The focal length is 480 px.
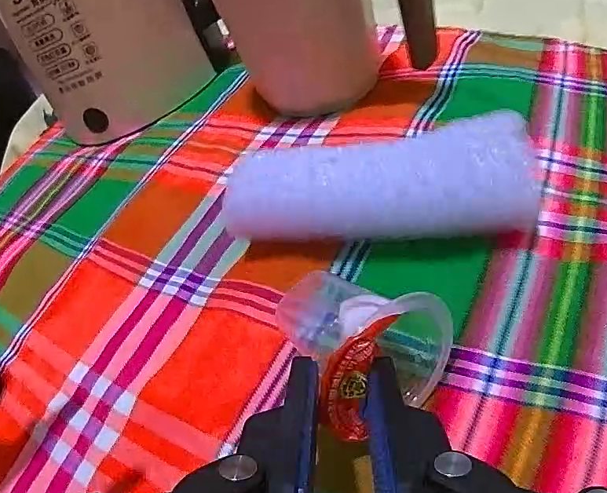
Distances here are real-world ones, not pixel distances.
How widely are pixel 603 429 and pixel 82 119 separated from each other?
0.33m

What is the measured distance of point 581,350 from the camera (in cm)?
12.6

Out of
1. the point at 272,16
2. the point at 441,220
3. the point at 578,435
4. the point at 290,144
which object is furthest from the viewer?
the point at 290,144

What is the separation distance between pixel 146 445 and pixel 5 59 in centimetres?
105.0

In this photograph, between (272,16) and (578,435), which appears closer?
(578,435)

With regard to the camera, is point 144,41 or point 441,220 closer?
point 441,220

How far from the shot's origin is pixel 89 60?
0.27m

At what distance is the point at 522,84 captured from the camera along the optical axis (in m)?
0.22

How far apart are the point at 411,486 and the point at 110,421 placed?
0.413 feet

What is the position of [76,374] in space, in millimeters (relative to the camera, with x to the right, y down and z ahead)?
(-93, 51, 177)

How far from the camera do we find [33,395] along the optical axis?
17.6 centimetres

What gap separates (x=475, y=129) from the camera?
0.16 metres

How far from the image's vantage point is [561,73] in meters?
0.22

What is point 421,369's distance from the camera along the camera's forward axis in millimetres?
134

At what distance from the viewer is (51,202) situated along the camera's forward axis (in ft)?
0.90

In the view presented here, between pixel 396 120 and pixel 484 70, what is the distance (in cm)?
6.2

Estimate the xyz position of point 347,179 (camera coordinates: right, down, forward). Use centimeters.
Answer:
(1.5, -2.3, 16.7)

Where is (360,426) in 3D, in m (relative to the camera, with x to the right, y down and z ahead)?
(0.014, 0.044, 0.113)

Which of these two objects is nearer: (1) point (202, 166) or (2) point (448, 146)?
(2) point (448, 146)

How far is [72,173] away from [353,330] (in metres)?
0.25

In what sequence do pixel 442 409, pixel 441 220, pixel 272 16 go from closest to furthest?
pixel 442 409, pixel 441 220, pixel 272 16

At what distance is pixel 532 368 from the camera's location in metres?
0.13

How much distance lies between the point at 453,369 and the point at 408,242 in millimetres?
53
